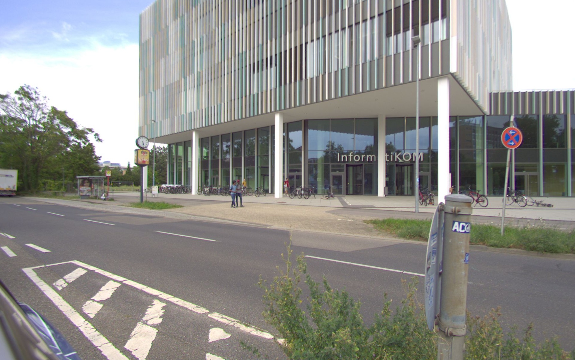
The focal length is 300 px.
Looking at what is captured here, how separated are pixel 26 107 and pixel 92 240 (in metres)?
55.8

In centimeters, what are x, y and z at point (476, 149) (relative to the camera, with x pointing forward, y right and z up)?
(2947, 1913, 284)

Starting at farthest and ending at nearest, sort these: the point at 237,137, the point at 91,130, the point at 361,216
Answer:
the point at 91,130, the point at 237,137, the point at 361,216

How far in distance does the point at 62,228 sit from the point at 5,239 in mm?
2664

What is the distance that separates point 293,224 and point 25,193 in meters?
52.8

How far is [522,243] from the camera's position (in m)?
7.40

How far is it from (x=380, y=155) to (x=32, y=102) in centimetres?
5338

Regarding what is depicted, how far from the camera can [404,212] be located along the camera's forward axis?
15.2 m

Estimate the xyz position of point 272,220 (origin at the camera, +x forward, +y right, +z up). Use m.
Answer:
(13.50, -0.48, -1.83)

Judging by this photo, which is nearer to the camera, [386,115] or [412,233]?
[412,233]

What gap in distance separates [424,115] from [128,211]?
27183 mm

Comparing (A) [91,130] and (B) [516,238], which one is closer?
(B) [516,238]

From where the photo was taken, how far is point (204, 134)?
40108 mm

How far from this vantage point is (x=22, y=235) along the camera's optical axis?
30.3ft

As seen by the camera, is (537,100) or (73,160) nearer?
(537,100)

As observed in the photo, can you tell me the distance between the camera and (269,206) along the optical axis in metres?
20.5

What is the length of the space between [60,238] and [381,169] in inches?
1028

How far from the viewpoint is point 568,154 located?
28354 mm

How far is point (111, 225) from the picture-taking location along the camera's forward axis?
478 inches

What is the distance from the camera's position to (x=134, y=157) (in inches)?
918

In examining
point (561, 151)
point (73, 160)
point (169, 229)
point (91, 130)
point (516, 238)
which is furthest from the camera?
point (73, 160)

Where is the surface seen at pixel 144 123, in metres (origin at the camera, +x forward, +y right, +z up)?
(46.52, -21.59, 8.43)

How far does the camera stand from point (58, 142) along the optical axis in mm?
47081
